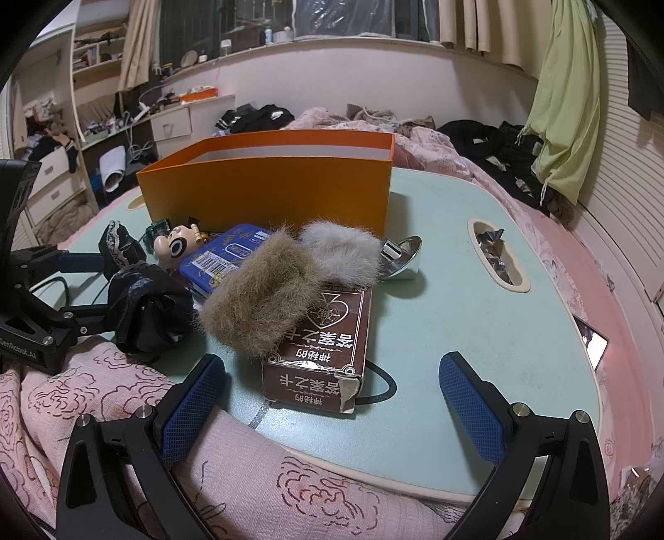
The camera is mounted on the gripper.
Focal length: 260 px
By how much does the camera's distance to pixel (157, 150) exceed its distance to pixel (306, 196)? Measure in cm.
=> Approximately 103.5 centimetres.
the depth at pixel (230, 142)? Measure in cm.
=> Maybe 26.3 centimetres.
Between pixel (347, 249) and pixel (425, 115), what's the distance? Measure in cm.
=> Looks like 133.0 centimetres.
